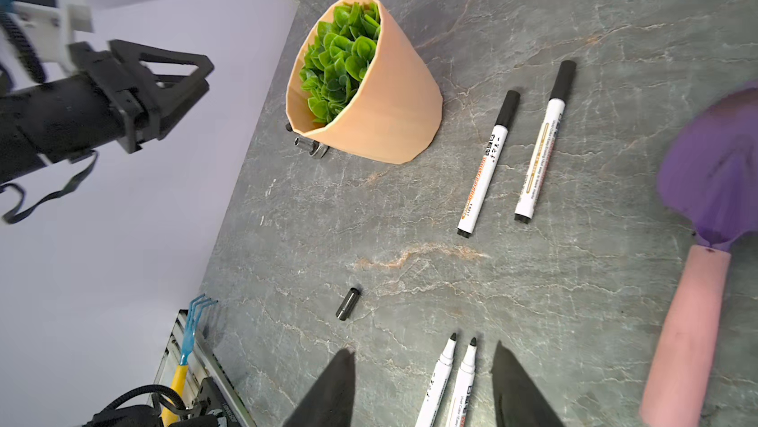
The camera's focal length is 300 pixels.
Q1. If this shot were displayed mirrored, like a selfie preview, is the pen cap @ (560, 90) on the right or left of the pink handle @ (675, 391)?
A1. right

Q2. If the pink handle @ (675, 391) were turned to face the pen cap @ (560, 90), would it be facing to the right or left in the photo?
A2. left

Q3. If the camera's view of one object were obstructed by the other after lining them up, which would be doing the obstructing, the pen cap @ (560, 90) or the pink handle @ (675, 391)?
A3. the pink handle

Q4. To get the pink-handled purple scoop @ (747, 175) sharp after focusing on the pen cap @ (560, 90), would the focus have to move farther out?
A4. no

Q5. If the photo were flipped upside down, which of the pen cap @ (560, 90) or the pink handle @ (675, 391) would end up nearer the bottom edge?
A5. the pen cap

